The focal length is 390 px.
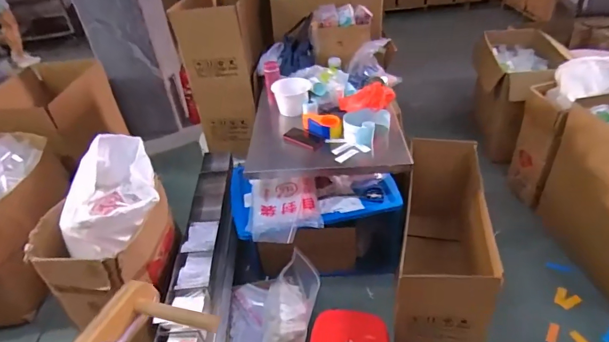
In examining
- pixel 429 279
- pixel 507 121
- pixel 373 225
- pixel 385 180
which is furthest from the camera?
pixel 507 121

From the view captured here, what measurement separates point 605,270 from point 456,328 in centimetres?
70.5

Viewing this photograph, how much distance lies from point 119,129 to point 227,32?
0.949 m

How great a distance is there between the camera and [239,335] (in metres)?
1.428

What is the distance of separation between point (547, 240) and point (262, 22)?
6.089 ft

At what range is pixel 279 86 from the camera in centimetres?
169.0

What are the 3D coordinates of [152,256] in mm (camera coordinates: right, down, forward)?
(-518, 292, 1315)

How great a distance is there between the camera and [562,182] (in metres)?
1.651

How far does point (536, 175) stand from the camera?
1.865 meters

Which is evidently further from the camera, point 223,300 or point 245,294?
point 245,294

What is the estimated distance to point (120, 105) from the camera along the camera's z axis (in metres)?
2.407

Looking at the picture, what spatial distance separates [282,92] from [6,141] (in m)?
1.195

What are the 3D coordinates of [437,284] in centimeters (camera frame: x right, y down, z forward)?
(44.6, 38.2, 129.3)

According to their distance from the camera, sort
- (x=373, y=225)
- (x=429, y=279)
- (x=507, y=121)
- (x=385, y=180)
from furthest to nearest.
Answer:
1. (x=507, y=121)
2. (x=373, y=225)
3. (x=385, y=180)
4. (x=429, y=279)

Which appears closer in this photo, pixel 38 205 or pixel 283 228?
pixel 283 228

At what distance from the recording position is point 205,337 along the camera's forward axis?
1.195 m

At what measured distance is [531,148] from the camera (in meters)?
1.880

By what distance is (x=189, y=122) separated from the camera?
2.787 m

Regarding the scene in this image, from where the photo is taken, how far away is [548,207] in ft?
5.885

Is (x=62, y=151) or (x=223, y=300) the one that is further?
(x=62, y=151)

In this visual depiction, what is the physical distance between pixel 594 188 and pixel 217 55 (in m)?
1.630

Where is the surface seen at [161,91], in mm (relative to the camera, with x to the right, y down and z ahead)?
(-925, -517, 2500)

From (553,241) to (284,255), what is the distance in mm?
1278
